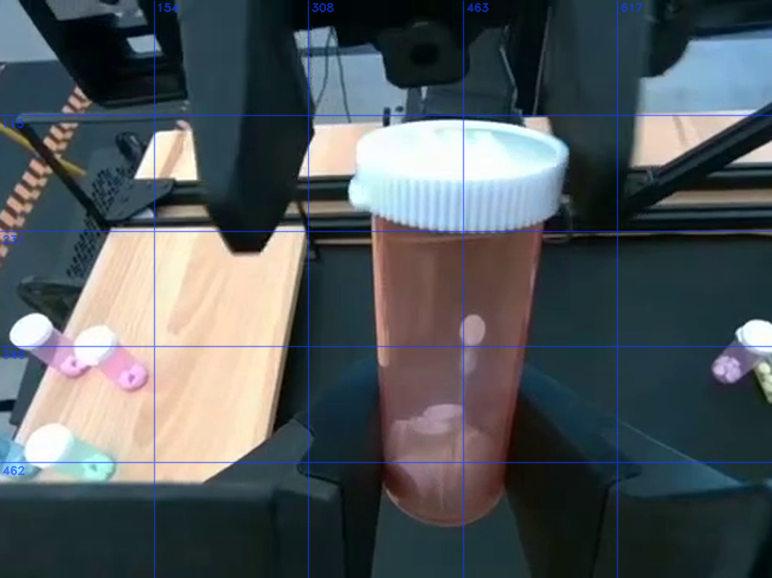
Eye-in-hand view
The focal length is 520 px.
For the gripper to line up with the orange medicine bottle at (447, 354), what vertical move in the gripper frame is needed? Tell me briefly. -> 2.3 cm up in the tool frame.
